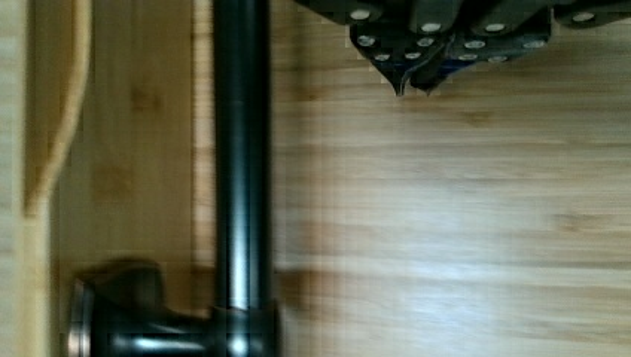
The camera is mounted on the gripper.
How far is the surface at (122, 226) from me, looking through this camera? Approximately 17.7 cm.
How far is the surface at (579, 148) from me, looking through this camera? Approximately 19.6 cm.
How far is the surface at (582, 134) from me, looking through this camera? Approximately 19.6 cm.
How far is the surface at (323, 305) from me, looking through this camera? Approximately 21.7 cm.
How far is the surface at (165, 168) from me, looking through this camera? Approximately 20.8 cm.
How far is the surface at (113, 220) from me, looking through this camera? Approximately 17.3 cm.
